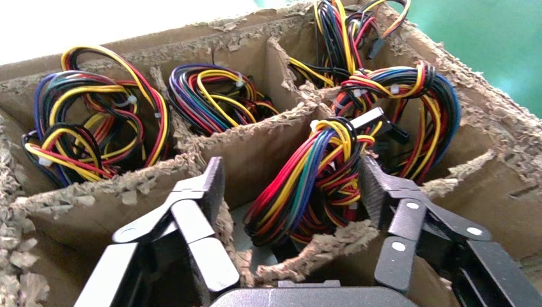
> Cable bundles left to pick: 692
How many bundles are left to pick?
There are 692 cable bundles left to pick.
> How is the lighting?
The scene is brightly lit, with the top left corner washed out to white.
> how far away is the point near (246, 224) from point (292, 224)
0.031 m
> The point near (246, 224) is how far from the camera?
0.174 m
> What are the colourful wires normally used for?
Carrying electrical power or signals
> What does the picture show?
A two-fingered gripper reaches into a worn, divided cardboard box holding bundles of multicoloured wires.
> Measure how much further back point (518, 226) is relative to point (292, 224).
0.032 m
